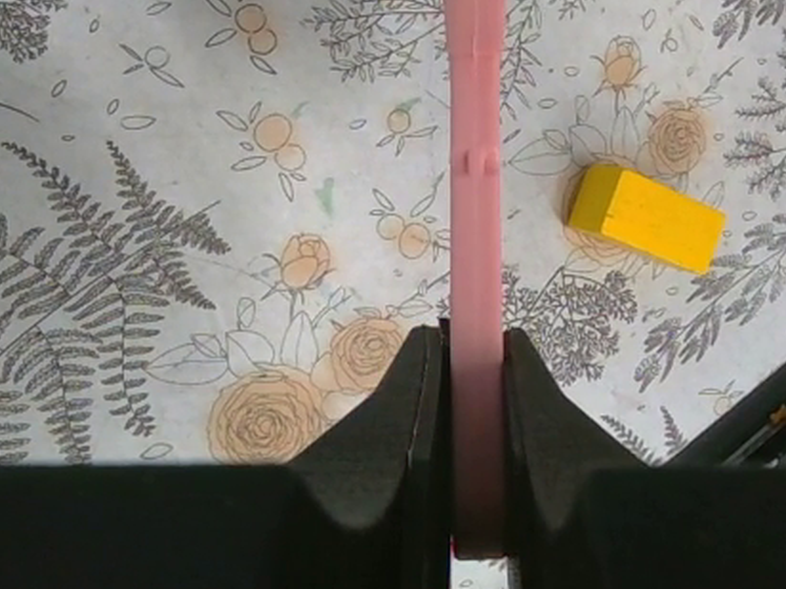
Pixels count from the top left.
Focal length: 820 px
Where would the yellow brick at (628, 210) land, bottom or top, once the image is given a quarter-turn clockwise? bottom
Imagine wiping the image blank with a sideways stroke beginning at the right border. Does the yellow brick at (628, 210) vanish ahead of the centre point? yes
